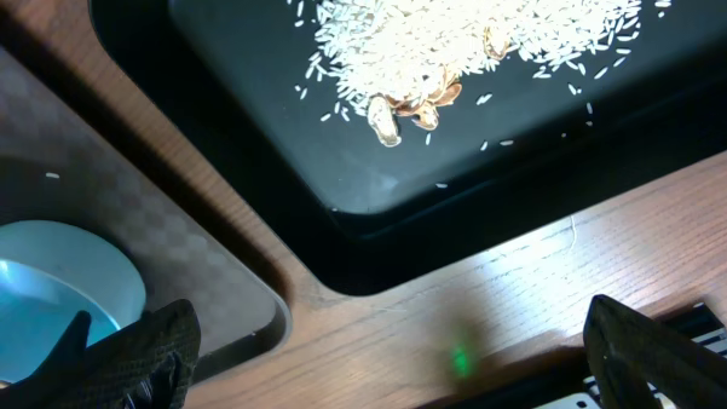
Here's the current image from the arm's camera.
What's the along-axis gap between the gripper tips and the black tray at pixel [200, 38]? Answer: About 0.124 metres, forward only.
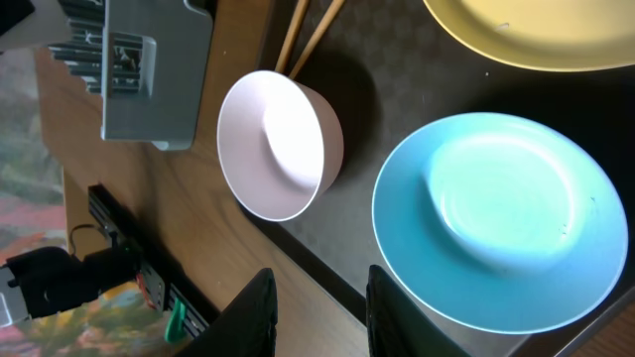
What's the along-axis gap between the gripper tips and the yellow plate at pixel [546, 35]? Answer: About 0.116 metres, forward only.
